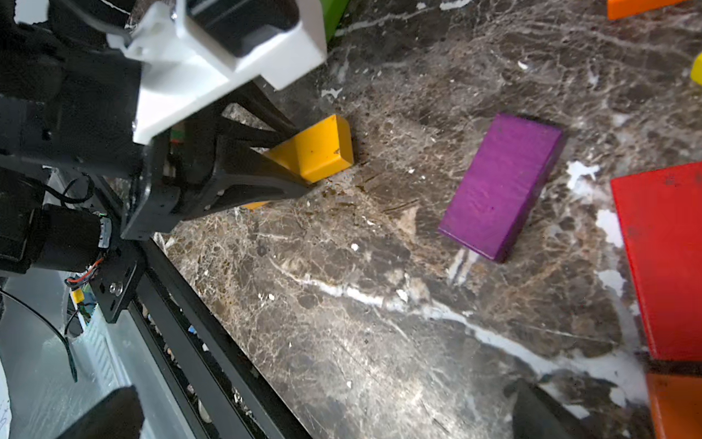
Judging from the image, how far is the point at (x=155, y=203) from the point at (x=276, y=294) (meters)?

~0.111 m.

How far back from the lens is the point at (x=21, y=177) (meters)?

~0.324 m.

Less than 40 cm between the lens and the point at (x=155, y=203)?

Yes.

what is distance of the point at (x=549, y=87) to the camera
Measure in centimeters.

~18.0 cm.

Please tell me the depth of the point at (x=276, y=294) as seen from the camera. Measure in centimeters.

~24.8 cm.

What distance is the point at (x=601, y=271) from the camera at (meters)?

~0.157 m.

